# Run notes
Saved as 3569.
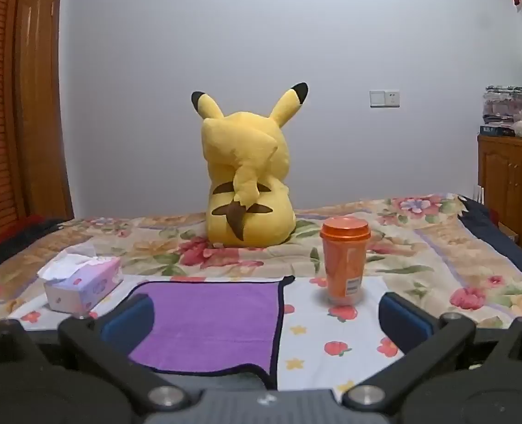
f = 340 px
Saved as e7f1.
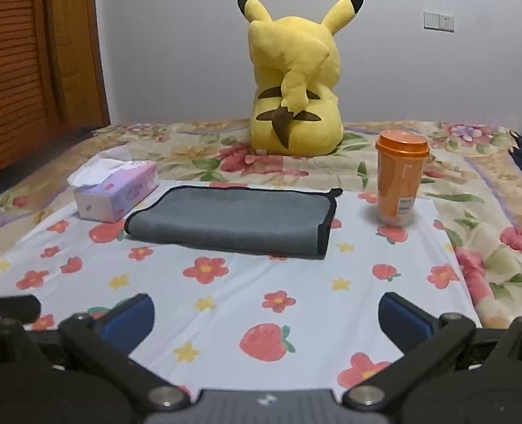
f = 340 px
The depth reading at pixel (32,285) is 1.3 feet.
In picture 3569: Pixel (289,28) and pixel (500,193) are 4.7 feet apart.
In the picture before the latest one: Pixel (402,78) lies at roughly 5.4 feet from the camera.
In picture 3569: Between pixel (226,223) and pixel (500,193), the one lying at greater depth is pixel (500,193).
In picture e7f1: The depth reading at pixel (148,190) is 2.0 feet.
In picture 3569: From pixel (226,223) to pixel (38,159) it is 5.0 feet.
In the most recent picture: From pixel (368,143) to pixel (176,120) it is 4.5 feet.
